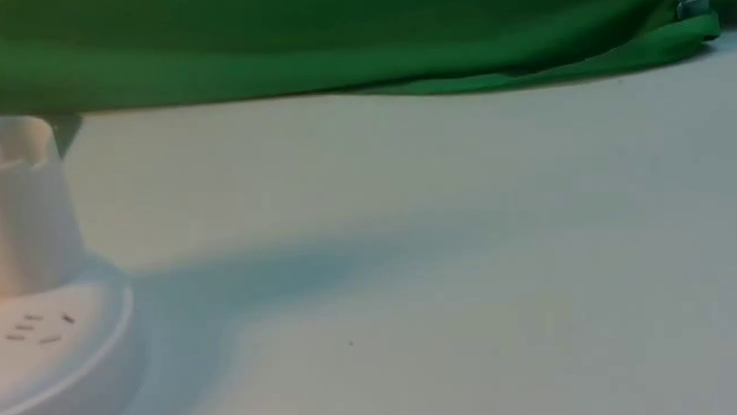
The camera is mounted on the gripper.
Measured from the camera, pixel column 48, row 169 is 16.0in away.
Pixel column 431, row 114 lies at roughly 23.9in from the camera.
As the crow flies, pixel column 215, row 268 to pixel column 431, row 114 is 7.3in.
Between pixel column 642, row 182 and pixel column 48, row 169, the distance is 11.0in.
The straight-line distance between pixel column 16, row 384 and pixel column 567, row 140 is 12.5in.
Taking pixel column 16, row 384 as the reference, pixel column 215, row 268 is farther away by 4.5in.
